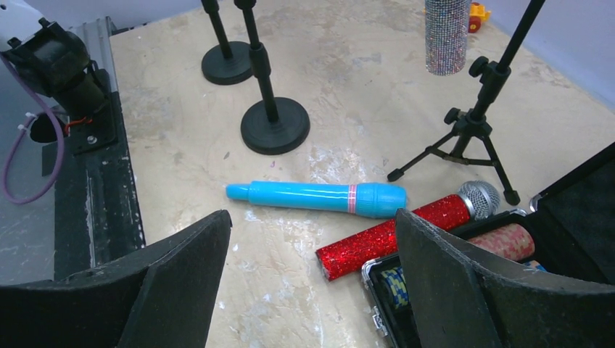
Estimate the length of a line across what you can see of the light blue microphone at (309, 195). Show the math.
Real span: about 23.2 cm
Edge pixels: (226, 189), (405, 202)
Apparent span = sqrt((405 - 226)^2 + (202 - 189)^2) = 179 px
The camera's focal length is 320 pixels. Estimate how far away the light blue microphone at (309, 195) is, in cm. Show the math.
Distance = focal length * real span / apparent span = 320 * 23.2 / 179 = 41.5 cm
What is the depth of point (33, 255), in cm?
40.7
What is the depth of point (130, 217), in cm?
43.3
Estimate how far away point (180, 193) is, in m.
0.451
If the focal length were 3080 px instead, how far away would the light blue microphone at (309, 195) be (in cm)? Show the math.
Distance = focal length * real span / apparent span = 3080 * 23.2 / 179 = 399.2 cm
